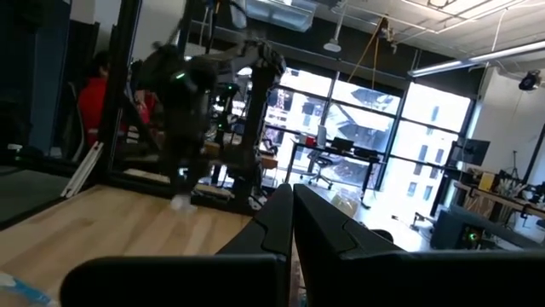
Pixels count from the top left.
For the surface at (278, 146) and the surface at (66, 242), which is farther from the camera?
surface at (278, 146)
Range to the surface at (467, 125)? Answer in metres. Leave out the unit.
4.40
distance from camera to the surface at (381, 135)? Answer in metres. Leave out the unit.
4.54
